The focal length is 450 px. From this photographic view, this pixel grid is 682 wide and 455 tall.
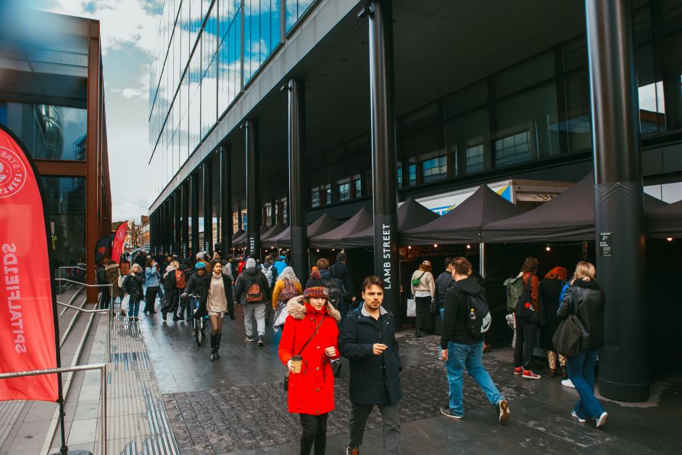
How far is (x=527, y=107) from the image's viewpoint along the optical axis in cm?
1455

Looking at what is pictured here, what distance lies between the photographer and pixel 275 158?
1187 inches

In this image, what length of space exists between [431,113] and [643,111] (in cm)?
871

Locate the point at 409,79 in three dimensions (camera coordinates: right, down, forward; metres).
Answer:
(2.47, -5.37, 16.45)

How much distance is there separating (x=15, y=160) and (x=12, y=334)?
4.43 feet

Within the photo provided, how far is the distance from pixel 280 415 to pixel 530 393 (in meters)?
3.49

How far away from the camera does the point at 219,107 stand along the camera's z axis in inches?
1038

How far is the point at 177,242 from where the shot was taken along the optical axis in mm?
46219

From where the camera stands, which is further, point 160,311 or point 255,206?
point 255,206

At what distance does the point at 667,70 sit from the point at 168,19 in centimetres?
4802

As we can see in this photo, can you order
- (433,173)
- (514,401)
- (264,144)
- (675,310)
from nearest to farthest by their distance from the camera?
1. (514,401)
2. (675,310)
3. (433,173)
4. (264,144)

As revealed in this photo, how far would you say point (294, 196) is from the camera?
16.3 m

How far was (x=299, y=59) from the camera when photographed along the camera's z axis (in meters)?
14.9

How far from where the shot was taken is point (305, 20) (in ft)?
47.8

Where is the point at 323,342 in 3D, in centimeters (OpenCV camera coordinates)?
(-15, 99, 388)

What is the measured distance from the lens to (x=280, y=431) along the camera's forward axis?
16.5 ft

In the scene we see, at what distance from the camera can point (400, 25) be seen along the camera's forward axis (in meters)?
12.6

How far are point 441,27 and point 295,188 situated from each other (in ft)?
23.4

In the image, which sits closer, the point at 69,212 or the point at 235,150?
the point at 69,212

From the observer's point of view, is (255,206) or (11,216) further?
(255,206)

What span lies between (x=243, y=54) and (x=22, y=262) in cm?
2032

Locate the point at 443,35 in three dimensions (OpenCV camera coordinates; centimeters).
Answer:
(299, -558, 1318)

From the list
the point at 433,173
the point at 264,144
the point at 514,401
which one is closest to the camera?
the point at 514,401
